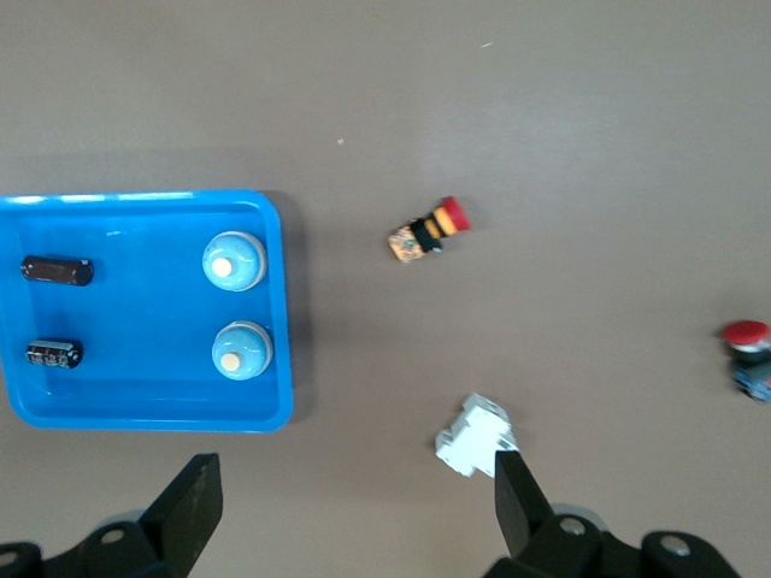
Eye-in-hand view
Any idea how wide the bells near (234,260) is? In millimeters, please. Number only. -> 61
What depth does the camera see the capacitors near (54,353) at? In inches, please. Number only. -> 20.1
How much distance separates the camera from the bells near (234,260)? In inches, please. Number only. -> 18.1
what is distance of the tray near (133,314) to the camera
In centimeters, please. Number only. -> 52.7
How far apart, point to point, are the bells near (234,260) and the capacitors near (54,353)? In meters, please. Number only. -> 0.242
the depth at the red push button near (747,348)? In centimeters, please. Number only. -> 45.6
